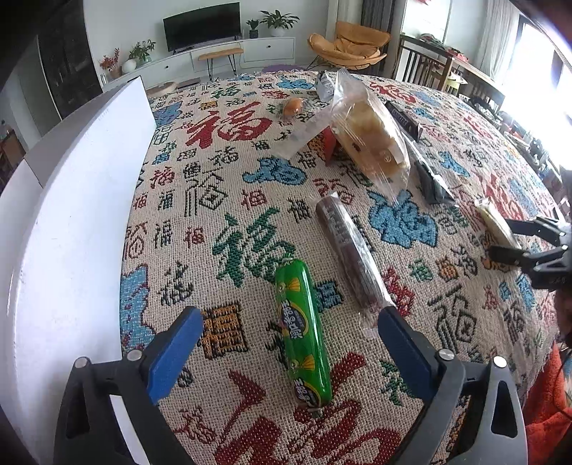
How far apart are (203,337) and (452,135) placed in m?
0.513

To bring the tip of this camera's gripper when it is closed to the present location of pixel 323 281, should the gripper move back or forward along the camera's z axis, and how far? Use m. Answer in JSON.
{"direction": "forward", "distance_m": 0.029}

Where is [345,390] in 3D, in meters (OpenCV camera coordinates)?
(0.036, 0.095, 0.119)

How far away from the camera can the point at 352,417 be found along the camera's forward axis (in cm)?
10.8

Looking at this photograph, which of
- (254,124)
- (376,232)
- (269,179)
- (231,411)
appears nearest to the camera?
(231,411)

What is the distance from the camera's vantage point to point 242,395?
0.383ft

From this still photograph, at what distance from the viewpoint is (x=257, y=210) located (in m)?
0.191

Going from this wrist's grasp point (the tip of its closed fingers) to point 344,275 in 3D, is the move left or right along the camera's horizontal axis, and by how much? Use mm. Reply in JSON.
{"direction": "right", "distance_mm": 42}

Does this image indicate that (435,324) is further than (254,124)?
No

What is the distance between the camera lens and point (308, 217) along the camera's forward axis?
0.189 meters

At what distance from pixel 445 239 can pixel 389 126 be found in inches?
4.79

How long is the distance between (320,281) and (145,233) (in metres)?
0.164

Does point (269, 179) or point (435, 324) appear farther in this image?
point (269, 179)

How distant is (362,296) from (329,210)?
0.070 m

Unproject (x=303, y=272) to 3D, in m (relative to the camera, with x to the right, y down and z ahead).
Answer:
(0.009, 0.017, 0.140)

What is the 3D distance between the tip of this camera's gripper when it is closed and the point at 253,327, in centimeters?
3.4

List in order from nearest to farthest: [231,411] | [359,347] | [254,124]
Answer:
1. [231,411]
2. [359,347]
3. [254,124]

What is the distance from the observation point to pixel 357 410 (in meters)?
0.111

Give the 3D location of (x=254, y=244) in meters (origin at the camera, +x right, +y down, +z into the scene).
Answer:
(-0.028, -0.001, 0.174)

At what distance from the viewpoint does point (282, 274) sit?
14.1 cm

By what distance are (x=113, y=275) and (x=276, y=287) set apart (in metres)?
0.140

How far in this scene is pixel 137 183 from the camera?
211 millimetres

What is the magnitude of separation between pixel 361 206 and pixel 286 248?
84mm

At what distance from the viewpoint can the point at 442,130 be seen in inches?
12.35

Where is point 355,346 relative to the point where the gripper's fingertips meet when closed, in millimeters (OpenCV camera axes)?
(45, 33, 5)

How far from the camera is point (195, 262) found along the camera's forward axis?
16.4cm
